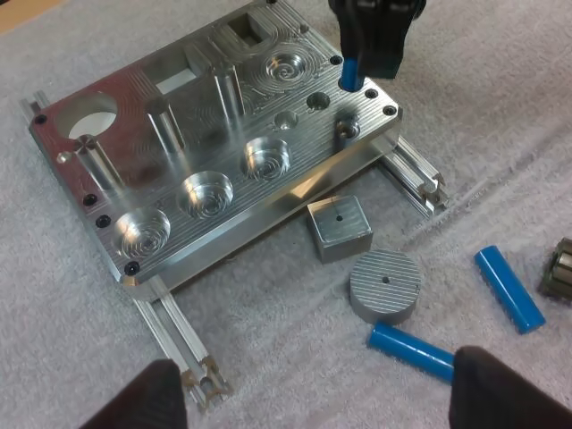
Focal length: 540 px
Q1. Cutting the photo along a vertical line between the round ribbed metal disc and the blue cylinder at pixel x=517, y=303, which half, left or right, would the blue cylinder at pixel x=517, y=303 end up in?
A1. right

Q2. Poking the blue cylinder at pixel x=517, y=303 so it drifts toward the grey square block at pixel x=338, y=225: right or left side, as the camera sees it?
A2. right

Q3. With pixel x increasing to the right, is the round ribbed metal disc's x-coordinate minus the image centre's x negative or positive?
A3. positive

